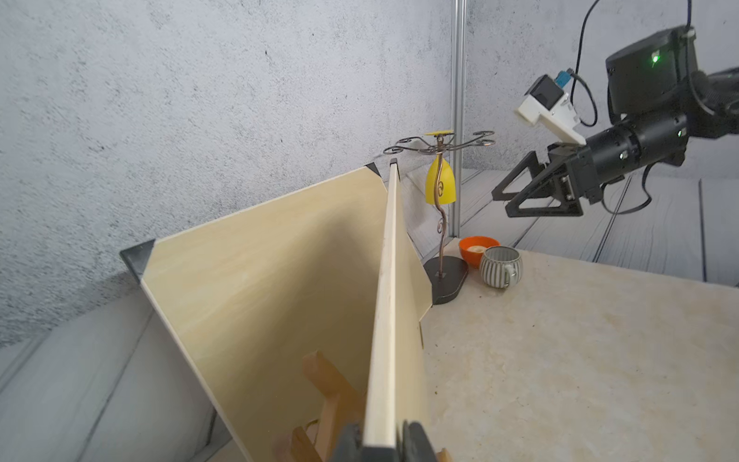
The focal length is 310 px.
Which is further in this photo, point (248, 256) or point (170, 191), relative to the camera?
point (170, 191)

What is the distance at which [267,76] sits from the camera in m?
0.493

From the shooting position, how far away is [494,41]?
0.897 metres

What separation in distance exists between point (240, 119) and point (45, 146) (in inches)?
8.42

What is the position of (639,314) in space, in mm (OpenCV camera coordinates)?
(502, 145, 569)

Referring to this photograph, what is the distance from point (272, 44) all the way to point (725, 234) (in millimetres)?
1095

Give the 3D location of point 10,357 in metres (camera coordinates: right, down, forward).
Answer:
(-0.349, 0.115, 0.301)

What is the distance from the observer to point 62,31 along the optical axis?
30.7cm

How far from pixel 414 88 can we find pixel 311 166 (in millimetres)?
394

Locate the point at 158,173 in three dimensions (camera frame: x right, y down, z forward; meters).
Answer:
(-0.256, -0.063, 0.388)

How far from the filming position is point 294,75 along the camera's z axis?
20.91 inches

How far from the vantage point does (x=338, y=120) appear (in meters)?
0.624

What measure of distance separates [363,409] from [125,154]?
36.5cm

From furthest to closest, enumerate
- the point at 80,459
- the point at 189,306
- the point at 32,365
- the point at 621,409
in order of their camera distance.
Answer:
1. the point at 621,409
2. the point at 80,459
3. the point at 32,365
4. the point at 189,306

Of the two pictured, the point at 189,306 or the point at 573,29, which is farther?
the point at 573,29

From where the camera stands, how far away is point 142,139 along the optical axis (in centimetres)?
37.0

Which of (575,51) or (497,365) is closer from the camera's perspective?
(497,365)

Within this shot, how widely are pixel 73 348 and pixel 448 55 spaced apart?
99.8 cm

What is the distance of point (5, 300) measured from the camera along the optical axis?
29.5 cm

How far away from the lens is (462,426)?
0.415 metres

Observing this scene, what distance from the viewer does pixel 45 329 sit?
320mm

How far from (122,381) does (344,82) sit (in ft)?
1.861

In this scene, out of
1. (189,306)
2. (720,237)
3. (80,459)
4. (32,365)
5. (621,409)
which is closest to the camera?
(189,306)
